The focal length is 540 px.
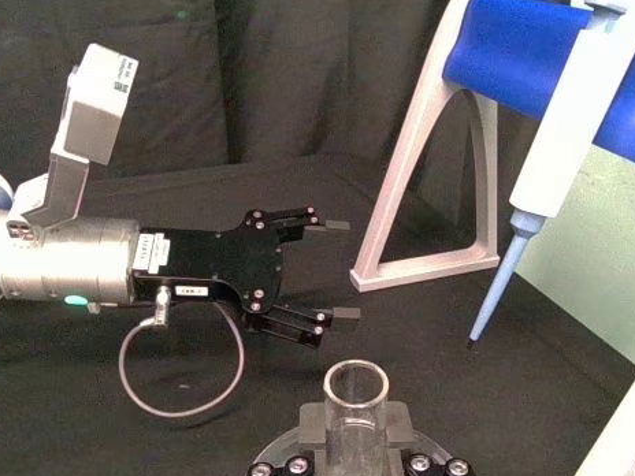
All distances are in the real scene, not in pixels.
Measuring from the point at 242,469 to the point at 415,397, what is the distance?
0.143 m

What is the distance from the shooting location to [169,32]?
66.9 centimetres

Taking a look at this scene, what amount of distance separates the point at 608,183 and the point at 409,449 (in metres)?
0.765

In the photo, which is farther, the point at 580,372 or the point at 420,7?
the point at 420,7

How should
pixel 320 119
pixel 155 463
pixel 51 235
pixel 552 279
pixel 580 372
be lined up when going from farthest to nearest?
pixel 552 279 > pixel 320 119 > pixel 580 372 > pixel 155 463 > pixel 51 235

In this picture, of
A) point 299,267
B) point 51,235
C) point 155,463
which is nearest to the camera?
point 51,235

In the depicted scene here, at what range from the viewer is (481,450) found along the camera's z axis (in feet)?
1.223

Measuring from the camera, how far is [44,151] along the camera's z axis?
2.301 feet

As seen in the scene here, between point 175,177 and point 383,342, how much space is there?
42.2 cm

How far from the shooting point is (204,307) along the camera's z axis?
0.494m

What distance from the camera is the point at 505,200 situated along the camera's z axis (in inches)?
33.98

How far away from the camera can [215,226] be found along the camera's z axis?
2.105ft

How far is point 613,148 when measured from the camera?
30.3 centimetres

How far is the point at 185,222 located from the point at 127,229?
304 mm

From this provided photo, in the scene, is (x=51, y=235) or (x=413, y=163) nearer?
(x=51, y=235)

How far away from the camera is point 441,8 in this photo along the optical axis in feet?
2.466

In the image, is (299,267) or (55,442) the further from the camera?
(299,267)

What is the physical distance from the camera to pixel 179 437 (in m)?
0.370

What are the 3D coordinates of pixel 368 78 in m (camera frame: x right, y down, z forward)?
(0.075, -0.233, 0.793)

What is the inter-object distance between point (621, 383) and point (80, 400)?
0.424m

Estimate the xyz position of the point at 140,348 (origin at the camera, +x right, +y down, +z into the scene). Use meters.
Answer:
(-0.147, 0.092, 0.444)

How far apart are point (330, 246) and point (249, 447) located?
28.2 cm

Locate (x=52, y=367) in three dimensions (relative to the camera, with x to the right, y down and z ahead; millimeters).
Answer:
(-212, 103, 423)
